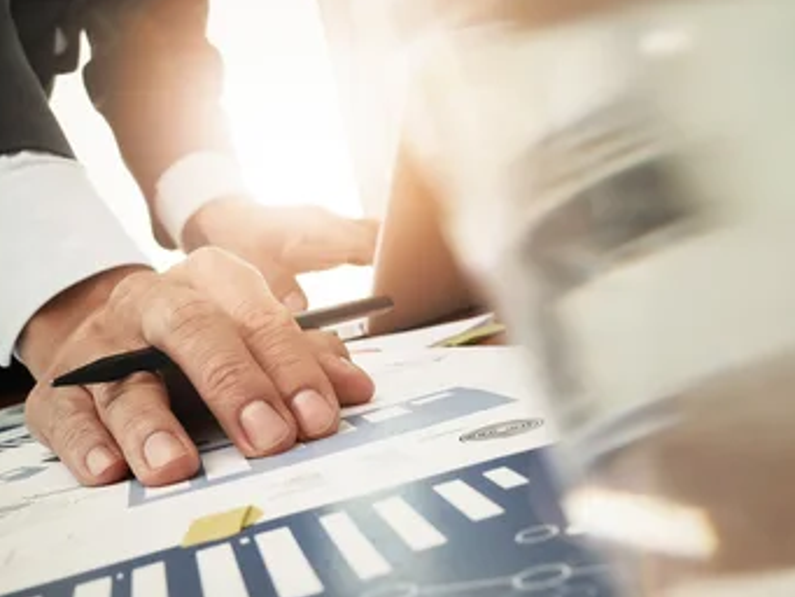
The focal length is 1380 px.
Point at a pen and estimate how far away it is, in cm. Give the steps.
Pixel: (162, 360)
Endpoints: (52, 383), (392, 301)
Apparent size = √((392 - 52)² + (383 - 301)²) = 350 px
True size ≈ 12.1 cm
Depth = focal length · true size / apparent size = 1380 · 12.1 / 350 = 47.7 cm
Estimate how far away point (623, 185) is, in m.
0.208
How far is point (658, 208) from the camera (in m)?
0.207
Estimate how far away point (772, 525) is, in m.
0.211
